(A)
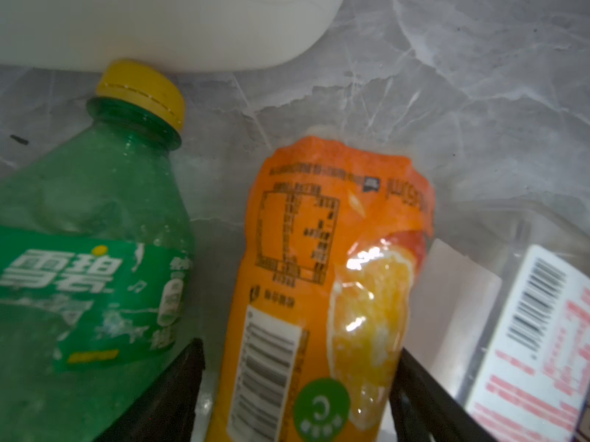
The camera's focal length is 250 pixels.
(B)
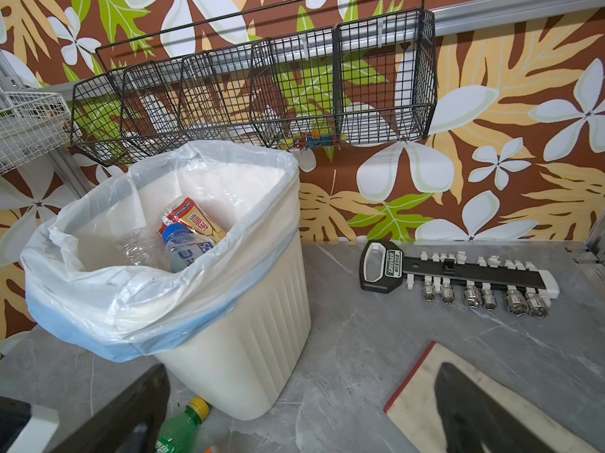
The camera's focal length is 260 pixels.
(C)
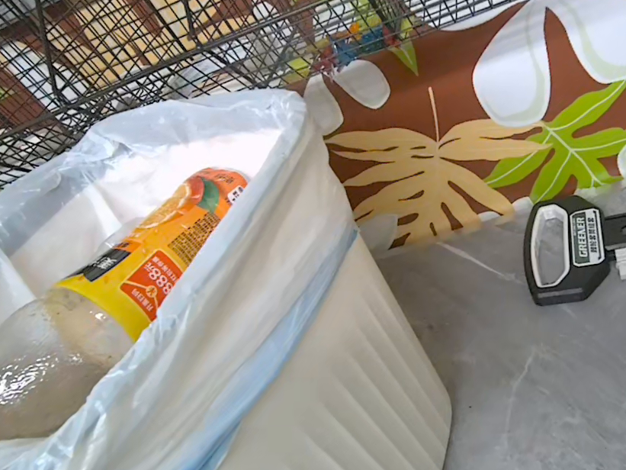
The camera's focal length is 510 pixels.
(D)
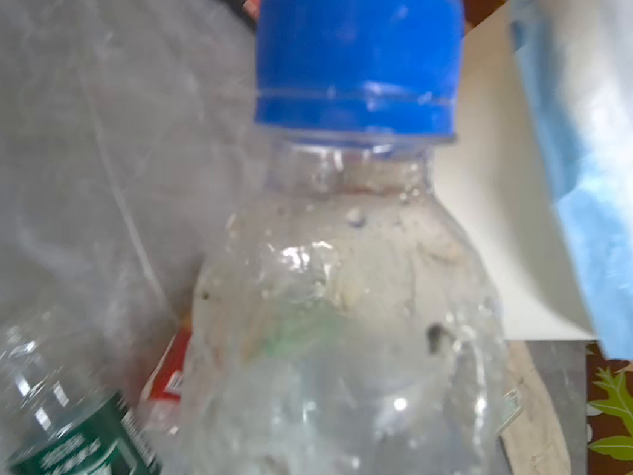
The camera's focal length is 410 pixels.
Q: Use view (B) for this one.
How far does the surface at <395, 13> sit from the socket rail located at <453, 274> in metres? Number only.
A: 0.408
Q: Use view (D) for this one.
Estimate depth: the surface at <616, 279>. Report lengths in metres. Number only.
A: 0.191
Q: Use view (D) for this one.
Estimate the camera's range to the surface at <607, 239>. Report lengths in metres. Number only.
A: 0.182
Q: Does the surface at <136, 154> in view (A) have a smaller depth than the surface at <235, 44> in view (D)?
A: Yes.
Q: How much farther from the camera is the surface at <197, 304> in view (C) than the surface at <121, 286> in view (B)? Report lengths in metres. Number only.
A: 0.041
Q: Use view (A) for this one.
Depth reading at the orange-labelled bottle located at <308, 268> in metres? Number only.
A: 0.063
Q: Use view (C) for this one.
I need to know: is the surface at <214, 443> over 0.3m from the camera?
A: No.
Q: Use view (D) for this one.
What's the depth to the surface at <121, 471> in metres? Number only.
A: 0.226
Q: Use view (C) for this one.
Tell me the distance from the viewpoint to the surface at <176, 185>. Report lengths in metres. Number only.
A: 0.425
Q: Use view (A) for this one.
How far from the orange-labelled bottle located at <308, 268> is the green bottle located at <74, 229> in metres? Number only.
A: 0.062
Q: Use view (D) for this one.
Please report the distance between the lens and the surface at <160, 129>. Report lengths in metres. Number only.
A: 0.353
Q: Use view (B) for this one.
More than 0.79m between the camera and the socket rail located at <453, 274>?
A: No.
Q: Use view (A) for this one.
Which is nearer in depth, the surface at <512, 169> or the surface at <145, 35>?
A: surface at <145, 35>
